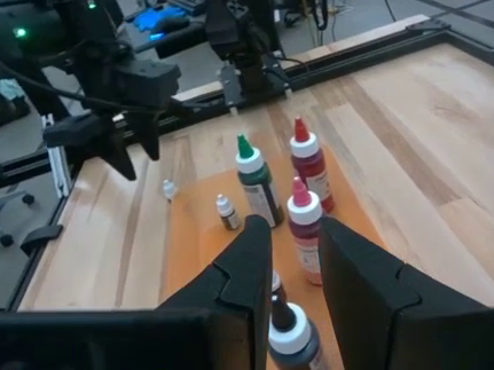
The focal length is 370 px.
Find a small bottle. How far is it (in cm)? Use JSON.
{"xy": [295, 345], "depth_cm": 22.3}
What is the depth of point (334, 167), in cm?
49.0
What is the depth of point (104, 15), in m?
0.388
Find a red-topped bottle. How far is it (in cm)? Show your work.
Position in the image: (307, 156)
Endpoints: (295, 169), (324, 162)
Size in pixels = √((324 - 295)² + (169 - 162)²) = 30 px
Real size ≈ 3.1 cm
Distance from the camera = focal length · real size / size in pixels = 370 · 3.1 / 30 = 38.2 cm
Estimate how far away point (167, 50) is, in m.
1.102
